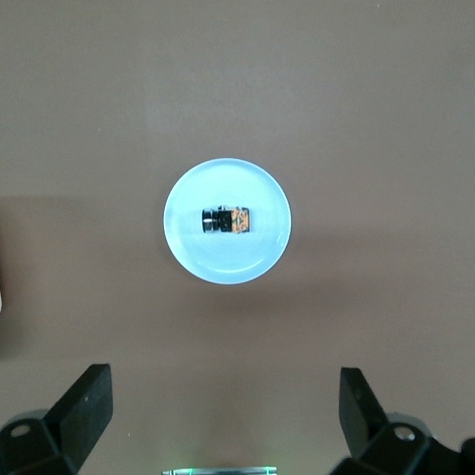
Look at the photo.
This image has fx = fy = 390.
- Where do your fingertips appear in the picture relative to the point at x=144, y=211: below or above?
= below
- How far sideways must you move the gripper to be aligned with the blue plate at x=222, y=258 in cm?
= left by 3.4
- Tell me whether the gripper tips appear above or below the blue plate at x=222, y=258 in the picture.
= below
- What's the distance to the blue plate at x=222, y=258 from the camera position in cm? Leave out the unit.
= 59.0
